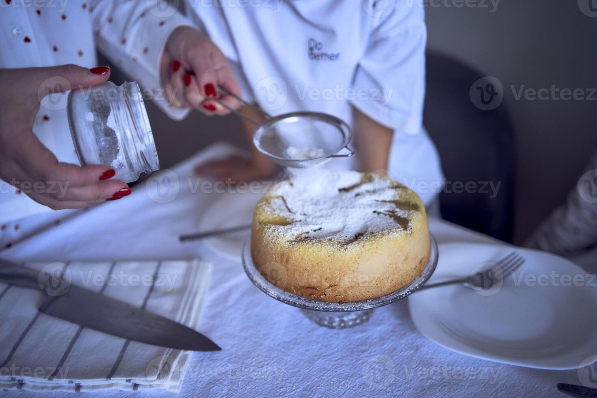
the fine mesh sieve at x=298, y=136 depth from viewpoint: 64.3 centimetres
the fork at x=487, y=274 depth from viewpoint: 58.7 centimetres
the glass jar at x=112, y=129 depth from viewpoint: 50.4 centimetres
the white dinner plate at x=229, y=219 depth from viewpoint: 73.6 centimetres
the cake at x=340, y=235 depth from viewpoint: 50.4 centimetres
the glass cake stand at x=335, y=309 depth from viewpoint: 47.7 centimetres
